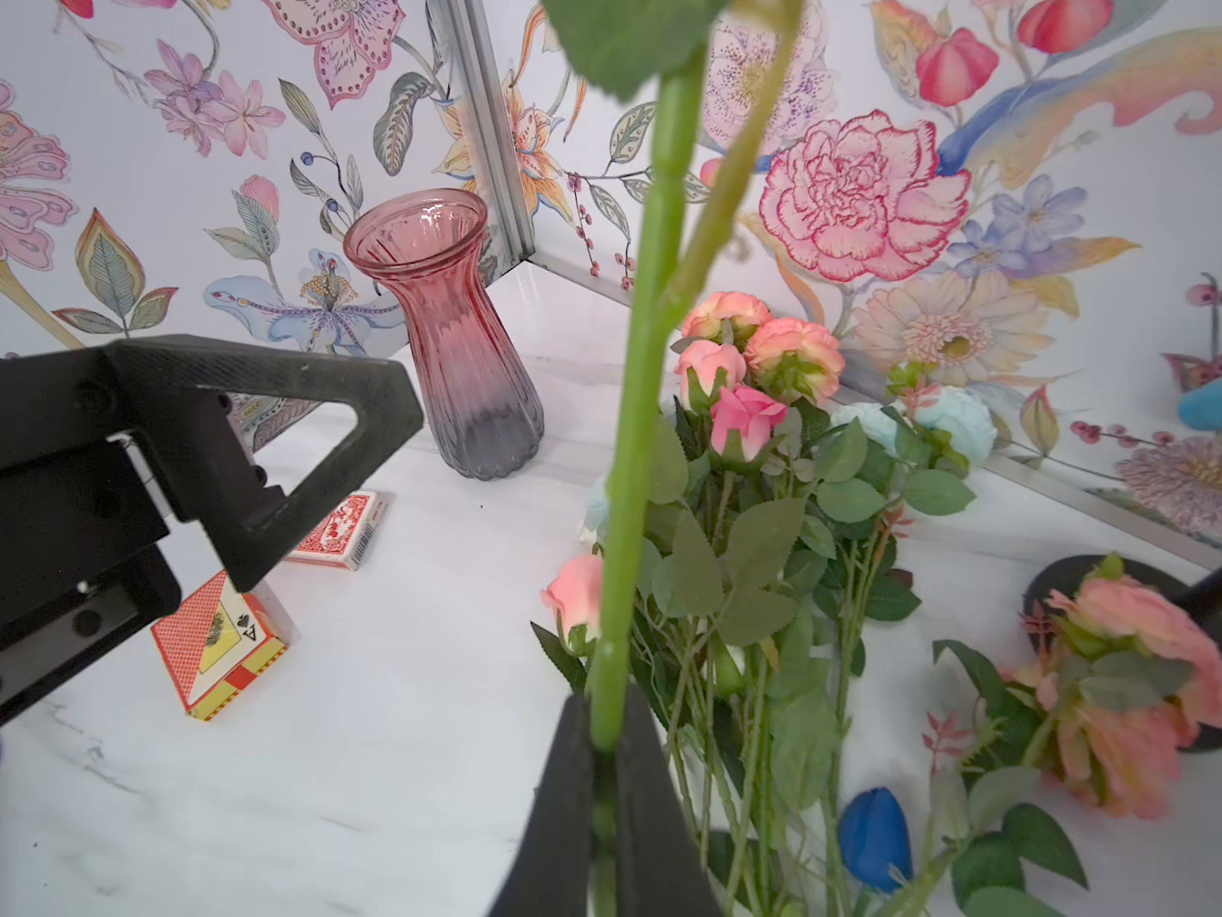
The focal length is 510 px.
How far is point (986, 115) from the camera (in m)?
0.328
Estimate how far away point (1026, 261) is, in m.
0.358
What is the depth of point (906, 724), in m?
0.320
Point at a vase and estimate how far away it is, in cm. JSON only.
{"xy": [476, 422], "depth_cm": 43.6}
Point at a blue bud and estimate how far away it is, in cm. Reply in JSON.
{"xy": [870, 829], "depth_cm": 26.8}
